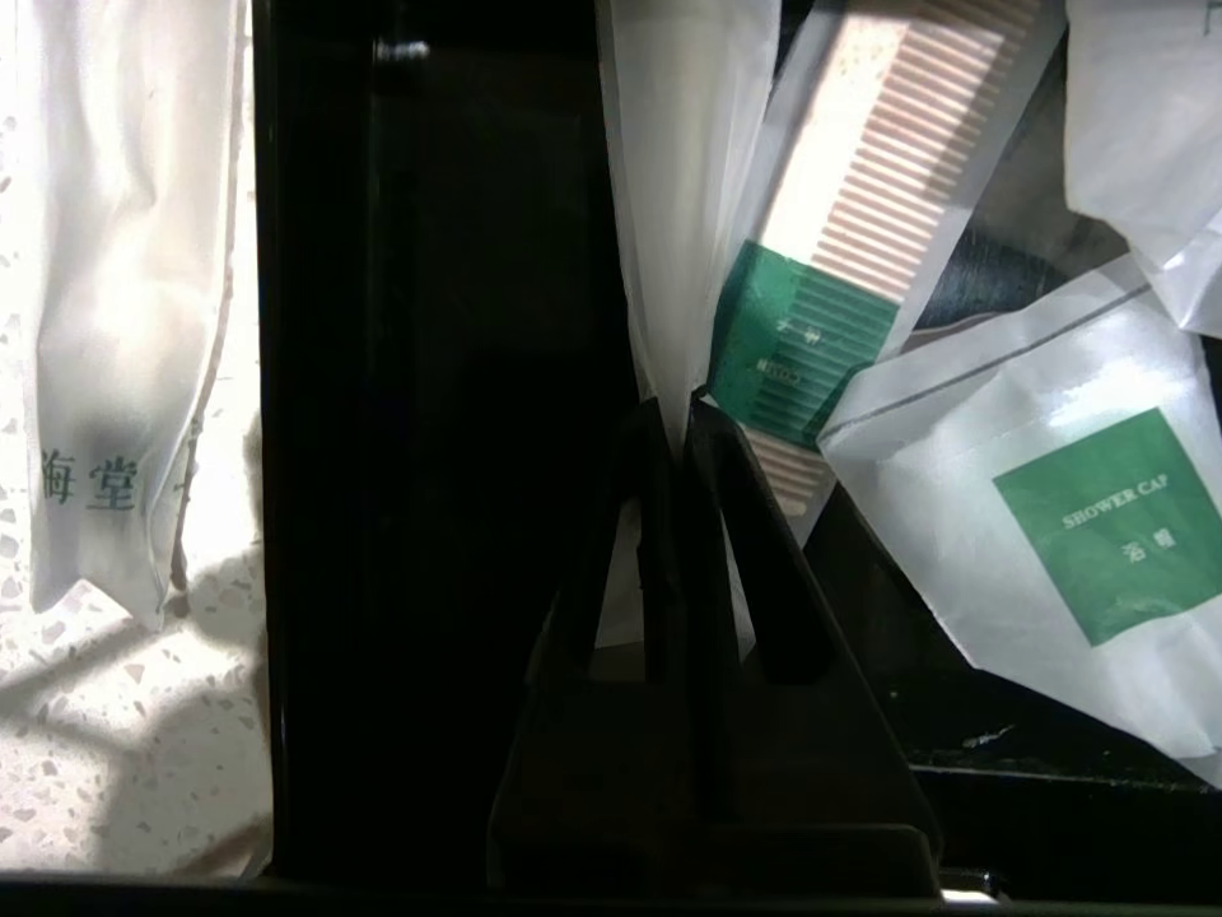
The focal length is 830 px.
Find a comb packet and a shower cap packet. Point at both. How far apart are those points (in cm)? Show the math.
Comb packet: at (871, 217), depth ≈ 13.5 cm
Shower cap packet: at (1100, 535), depth ≈ 12.1 cm
Offset in the image plane ≈ 5.9 cm
Depth offset = 13.5 − 12.1 = 1.4 cm
Straight-line distance = √(offset in the image plane² + depth offset²) = √(5.9² + 1.4²) = 6.1 cm
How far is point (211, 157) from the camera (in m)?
0.15
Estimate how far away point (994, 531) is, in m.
0.13
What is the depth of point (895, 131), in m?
0.13
